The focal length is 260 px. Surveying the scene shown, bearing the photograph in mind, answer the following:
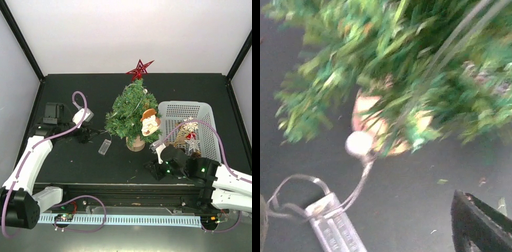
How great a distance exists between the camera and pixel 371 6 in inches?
4.25

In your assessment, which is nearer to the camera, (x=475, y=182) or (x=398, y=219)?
(x=398, y=219)

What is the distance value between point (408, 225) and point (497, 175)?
14.2 centimetres

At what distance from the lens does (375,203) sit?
1.009ft

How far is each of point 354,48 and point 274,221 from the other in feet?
0.771

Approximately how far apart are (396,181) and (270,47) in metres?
0.272

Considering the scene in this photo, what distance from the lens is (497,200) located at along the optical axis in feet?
1.133

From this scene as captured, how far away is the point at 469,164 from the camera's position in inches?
14.18

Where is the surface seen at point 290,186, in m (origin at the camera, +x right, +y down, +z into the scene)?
(-0.110, 0.070, 0.294)

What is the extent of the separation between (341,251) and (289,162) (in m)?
0.118

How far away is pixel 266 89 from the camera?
0.345 meters

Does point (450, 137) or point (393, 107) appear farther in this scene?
point (450, 137)

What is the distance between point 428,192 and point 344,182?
103 mm

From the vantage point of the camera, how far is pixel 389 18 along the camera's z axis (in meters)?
0.106

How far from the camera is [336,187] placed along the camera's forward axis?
1.004 feet

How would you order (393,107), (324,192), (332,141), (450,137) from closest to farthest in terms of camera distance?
(393,107), (324,192), (332,141), (450,137)

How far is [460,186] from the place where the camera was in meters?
0.342

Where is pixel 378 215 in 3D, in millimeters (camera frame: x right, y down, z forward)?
(-9, 102, 303)

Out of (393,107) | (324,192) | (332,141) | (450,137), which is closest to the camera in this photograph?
(393,107)

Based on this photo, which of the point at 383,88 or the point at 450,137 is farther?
the point at 450,137

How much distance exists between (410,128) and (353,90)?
0.267 meters

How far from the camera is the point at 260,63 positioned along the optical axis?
1.191 ft

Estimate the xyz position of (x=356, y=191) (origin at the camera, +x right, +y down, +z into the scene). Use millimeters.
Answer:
(-35, 76, 310)
